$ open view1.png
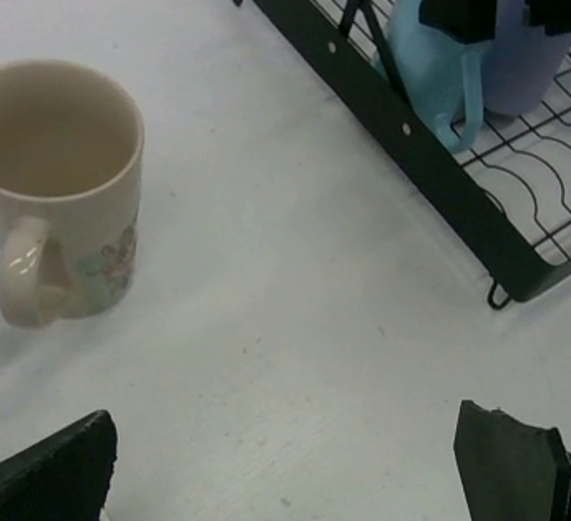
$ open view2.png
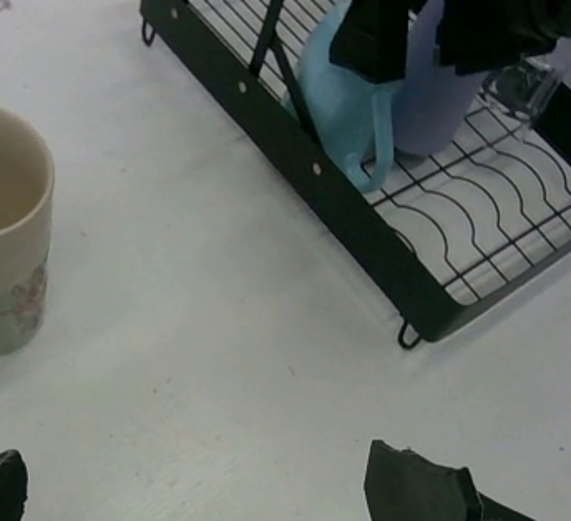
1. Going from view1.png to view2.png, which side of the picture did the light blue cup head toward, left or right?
left
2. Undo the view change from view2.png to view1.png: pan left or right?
right
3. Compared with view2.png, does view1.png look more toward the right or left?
left
